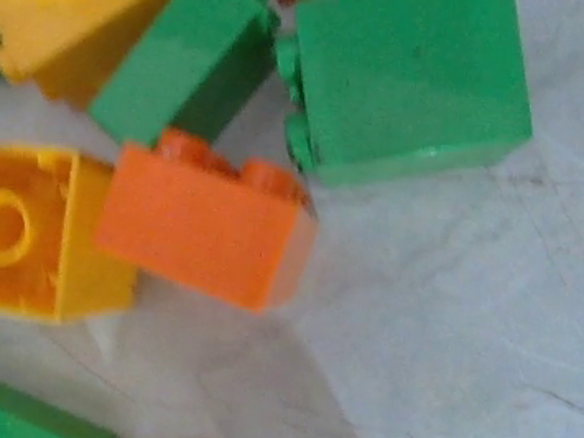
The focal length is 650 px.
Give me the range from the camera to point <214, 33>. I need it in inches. Around 4.9 in
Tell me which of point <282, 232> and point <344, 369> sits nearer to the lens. Point <282, 232>
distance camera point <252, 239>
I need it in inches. Around 4.1 in
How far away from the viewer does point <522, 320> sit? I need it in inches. Around 5.7 in
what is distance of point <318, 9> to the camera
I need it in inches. Around 4.8 in
